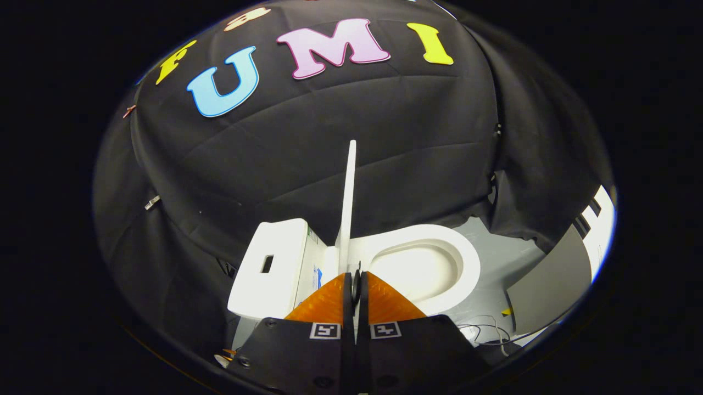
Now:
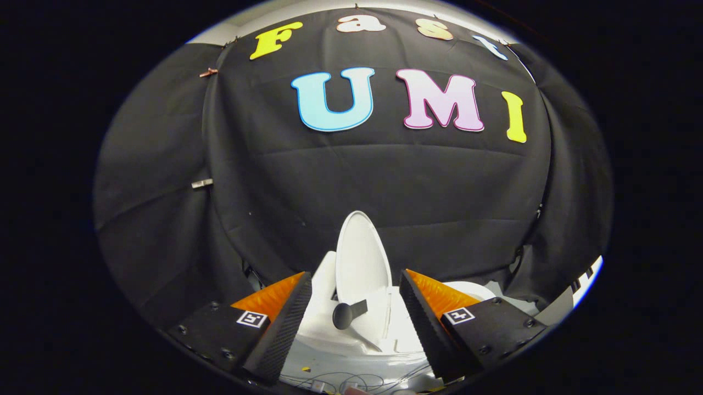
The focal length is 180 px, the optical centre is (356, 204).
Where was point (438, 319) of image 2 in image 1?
on the gripper
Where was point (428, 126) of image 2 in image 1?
[320, 71]
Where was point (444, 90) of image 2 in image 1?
[331, 35]
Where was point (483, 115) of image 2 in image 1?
[385, 45]
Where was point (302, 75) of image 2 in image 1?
[194, 78]
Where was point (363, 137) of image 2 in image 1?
[258, 105]
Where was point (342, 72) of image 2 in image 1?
[226, 60]
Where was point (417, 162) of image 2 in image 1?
[320, 108]
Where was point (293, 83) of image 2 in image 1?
[188, 87]
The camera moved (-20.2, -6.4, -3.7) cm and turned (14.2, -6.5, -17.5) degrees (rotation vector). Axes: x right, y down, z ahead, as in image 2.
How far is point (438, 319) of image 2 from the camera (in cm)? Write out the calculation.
Match in image 1: it moves with the camera, so can't triangulate
Depth: about 7.3 cm
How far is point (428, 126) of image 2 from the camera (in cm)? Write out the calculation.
Match in image 1: (320, 71)
Lens distortion: too large to triangulate
Depth: about 60.2 cm
